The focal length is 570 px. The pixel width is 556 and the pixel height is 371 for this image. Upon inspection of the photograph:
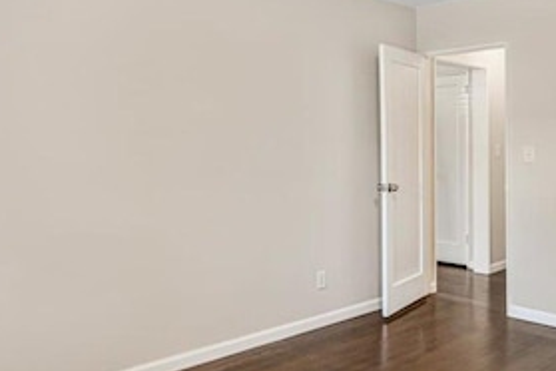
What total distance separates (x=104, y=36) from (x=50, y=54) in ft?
1.01

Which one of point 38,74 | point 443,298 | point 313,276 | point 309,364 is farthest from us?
point 443,298

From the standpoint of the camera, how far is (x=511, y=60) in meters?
4.24

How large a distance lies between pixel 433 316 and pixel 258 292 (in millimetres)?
1521

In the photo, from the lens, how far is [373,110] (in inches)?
179

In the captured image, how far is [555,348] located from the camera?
12.1 feet

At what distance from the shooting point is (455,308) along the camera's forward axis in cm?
466

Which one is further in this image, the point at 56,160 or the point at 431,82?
the point at 431,82

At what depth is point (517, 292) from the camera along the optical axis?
4308 mm

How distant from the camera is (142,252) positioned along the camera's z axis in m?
3.26

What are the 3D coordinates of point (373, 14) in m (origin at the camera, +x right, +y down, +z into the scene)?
(0.78, -1.38, 4.52)

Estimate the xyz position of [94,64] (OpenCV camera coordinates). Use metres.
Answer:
(-0.95, -0.64, 3.03)

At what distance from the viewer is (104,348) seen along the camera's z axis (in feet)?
10.4

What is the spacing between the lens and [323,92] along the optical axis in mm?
4179

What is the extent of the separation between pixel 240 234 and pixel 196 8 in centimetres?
143

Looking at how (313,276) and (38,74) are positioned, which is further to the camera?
(313,276)

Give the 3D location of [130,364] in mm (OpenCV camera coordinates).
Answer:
(-805, 979, 3258)

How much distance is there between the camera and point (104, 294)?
3134 millimetres

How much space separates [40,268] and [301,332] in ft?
6.24

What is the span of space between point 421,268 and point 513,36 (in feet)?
6.64

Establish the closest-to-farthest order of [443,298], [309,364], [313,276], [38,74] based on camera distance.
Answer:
[38,74] → [309,364] → [313,276] → [443,298]

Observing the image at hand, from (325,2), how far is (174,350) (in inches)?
102

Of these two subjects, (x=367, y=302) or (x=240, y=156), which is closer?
(x=240, y=156)
